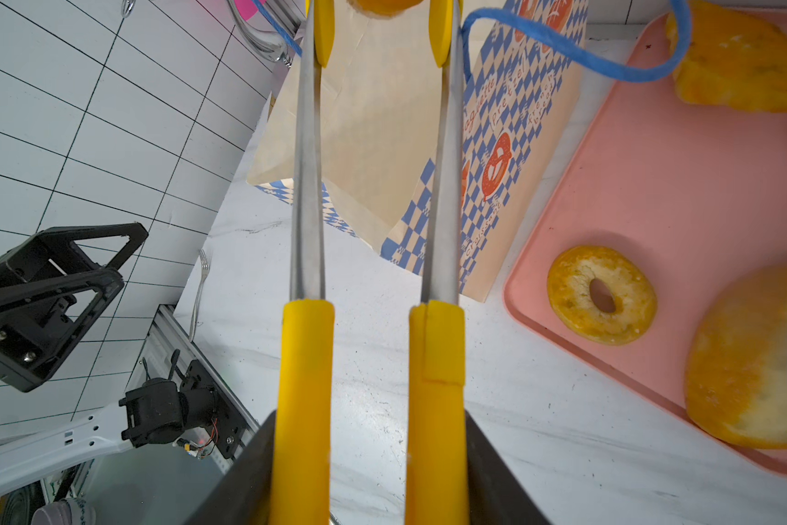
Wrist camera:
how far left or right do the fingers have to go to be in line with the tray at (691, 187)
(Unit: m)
0.331 m to the right

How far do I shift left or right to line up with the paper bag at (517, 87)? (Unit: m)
0.112 m to the right

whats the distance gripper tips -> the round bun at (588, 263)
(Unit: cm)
32.4 cm

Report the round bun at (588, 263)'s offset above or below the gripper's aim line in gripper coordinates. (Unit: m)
0.068 m down

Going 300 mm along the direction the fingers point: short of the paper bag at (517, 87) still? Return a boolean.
false

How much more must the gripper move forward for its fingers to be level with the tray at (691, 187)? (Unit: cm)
25.2 cm

